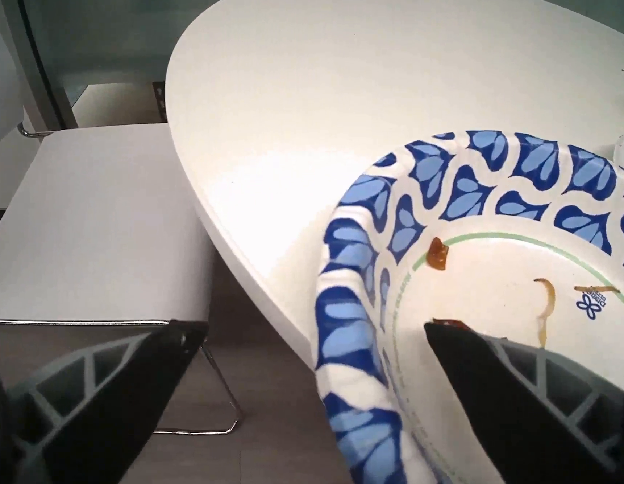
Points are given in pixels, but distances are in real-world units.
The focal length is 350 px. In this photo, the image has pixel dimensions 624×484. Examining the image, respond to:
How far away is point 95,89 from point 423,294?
117.1cm

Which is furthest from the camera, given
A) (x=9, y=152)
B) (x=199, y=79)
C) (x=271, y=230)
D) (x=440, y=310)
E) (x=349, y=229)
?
(x=9, y=152)

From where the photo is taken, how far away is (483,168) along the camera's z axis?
148mm

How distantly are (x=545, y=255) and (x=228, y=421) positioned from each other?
79.3cm

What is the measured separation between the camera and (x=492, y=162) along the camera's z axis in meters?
0.148

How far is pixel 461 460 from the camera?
10.4 centimetres

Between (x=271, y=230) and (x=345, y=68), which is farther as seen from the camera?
(x=345, y=68)

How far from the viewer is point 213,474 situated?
710mm

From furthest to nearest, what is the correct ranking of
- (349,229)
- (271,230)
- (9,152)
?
(9,152) > (271,230) > (349,229)

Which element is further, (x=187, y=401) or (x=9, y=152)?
(x=9, y=152)

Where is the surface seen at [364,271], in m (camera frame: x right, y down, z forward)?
(0.015, 0.008, 0.099)

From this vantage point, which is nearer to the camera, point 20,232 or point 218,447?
point 20,232

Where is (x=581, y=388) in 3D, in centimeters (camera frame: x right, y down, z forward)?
(5.6, 3.1, 6.5)

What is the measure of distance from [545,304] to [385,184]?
91 mm

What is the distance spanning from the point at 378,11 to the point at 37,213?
58.7 cm

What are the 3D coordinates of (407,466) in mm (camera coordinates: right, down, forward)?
(18, 43, 63)

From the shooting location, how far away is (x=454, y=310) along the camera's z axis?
139mm

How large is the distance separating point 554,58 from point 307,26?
0.281 meters

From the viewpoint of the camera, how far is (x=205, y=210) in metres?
0.167

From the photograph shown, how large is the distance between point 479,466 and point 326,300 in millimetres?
77

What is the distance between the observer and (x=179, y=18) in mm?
729

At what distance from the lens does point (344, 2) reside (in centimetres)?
39.6

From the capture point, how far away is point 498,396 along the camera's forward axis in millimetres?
76
